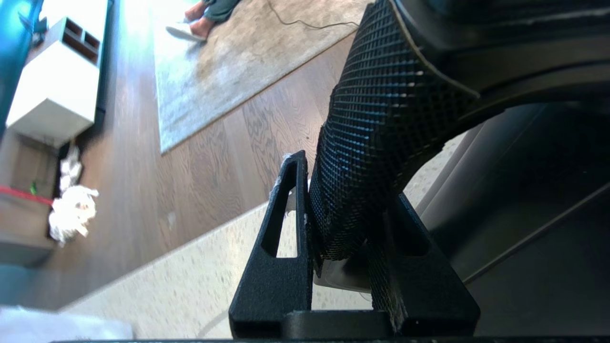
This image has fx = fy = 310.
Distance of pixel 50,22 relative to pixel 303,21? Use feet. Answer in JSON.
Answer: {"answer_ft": 7.9}
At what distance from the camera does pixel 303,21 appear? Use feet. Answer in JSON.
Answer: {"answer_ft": 5.9}
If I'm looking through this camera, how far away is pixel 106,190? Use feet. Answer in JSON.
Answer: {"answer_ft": 6.7}
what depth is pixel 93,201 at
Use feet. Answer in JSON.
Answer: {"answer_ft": 6.7}
